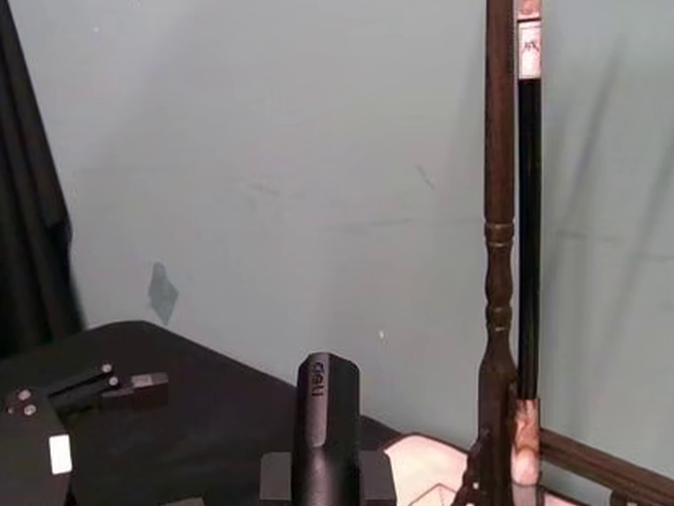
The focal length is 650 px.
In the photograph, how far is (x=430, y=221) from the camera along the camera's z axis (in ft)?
1.44

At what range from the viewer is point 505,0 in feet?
0.84

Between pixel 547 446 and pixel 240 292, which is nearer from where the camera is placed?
pixel 547 446

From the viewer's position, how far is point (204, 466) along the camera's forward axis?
47.2 cm

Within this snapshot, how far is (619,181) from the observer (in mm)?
347

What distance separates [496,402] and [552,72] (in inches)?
7.12

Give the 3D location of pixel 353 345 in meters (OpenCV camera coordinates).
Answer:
(0.013, 0.075, 0.523)

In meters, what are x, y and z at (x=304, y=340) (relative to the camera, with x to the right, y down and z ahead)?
(-0.029, 0.077, 0.564)

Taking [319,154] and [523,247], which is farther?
[319,154]

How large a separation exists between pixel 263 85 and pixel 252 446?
11.27 inches

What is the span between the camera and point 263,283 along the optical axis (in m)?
0.59

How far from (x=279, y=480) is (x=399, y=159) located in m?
0.32

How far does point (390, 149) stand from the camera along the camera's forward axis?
44.8 centimetres

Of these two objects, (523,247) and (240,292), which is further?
(240,292)

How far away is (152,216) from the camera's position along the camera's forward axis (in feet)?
2.26

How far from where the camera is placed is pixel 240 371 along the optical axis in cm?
61.8

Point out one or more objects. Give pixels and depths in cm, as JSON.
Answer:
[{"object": "marker", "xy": [328, 439], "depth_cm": 16.1}]

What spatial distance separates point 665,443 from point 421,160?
22.0 cm
